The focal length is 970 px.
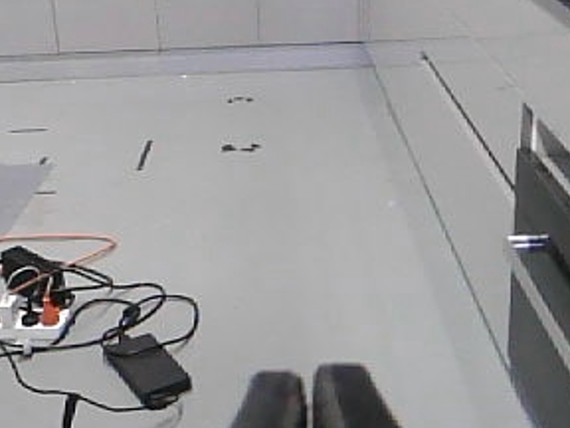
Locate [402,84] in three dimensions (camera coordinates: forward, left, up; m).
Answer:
(2.815, -0.342, 0.376)

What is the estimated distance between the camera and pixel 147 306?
2140mm

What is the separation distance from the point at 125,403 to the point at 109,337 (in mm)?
233

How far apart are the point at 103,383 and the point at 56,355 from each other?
154 millimetres

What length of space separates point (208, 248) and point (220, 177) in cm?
48.9

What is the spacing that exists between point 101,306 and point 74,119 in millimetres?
1395

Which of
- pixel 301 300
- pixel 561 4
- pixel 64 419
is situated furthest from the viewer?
pixel 301 300

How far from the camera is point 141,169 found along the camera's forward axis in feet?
9.62

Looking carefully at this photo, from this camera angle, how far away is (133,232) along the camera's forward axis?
8.246 feet

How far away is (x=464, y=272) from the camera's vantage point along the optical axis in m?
2.13

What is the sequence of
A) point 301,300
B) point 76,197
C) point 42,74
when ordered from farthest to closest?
point 42,74
point 76,197
point 301,300

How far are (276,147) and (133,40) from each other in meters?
1.08

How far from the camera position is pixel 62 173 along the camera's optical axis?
9.588ft

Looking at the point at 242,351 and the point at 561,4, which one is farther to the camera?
the point at 242,351

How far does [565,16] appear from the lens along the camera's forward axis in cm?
118.0

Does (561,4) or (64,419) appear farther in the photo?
(64,419)

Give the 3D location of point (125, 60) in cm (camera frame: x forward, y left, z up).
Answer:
(387.7, 63.1, 60.9)

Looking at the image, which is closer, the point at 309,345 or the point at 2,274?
the point at 309,345

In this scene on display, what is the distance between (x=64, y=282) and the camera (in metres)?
2.19

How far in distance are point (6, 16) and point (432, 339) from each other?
2504mm

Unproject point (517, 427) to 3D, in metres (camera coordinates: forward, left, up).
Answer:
(1.676, -0.398, -0.364)

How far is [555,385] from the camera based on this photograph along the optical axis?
1436 mm

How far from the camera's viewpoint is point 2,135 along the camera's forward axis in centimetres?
328.3
